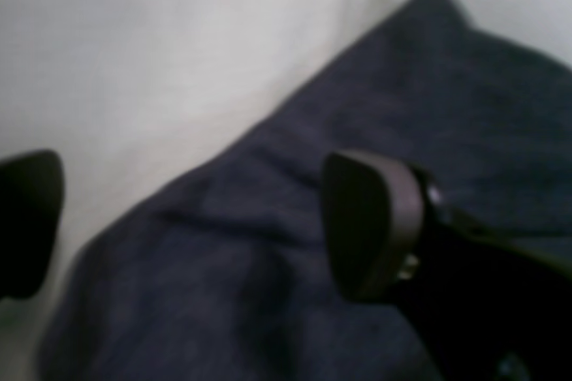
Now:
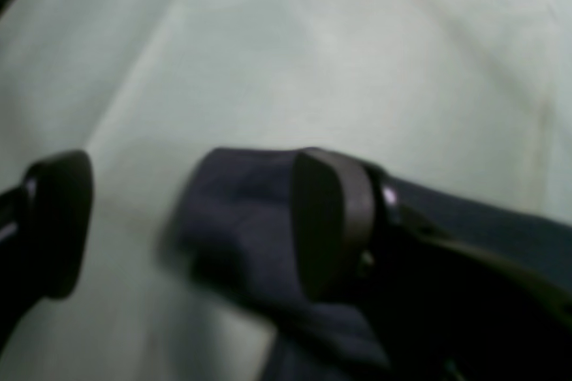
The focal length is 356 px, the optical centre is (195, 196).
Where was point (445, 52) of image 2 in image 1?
out of view
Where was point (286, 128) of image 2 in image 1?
[86, 25]
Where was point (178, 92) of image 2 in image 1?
out of view
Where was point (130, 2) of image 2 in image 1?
out of view
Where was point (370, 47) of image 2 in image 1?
out of view
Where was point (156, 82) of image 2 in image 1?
out of view
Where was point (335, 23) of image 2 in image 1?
out of view
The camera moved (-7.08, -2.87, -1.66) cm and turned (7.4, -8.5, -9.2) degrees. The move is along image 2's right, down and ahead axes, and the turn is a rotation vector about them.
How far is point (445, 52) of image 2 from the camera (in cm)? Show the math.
Match in image 1: out of view, so can't triangulate
Depth ≈ 23.4 cm
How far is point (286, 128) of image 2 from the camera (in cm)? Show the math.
Match in image 1: (86, 25)
Lens distortion: small
Without the rotation = (86, 25) rotated by (-7.4, 8.5, 9.2) degrees = (168, 72)
Shift in x = 168 − 286 = -118 px
Pixels from centre = 168 − 195 = -27 px
Depth = (focal length × move right − pixels from centre × move ahead) / shift = (356 × (-7.08) − (-27) × (-1.66)) / (-118) = (-2520.48 − 44.82) / (-118) = -2565.3 / (-118) = 21.7 cm
